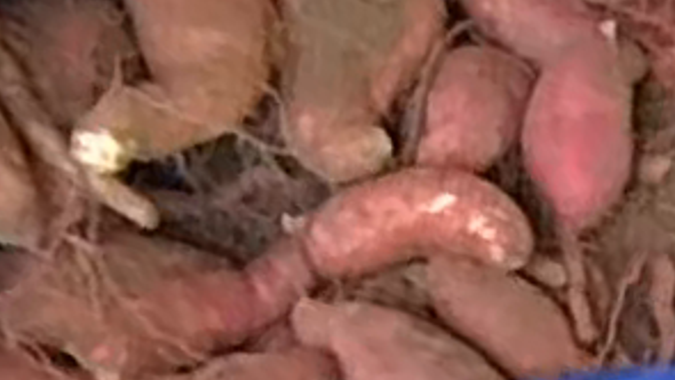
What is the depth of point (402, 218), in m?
0.598
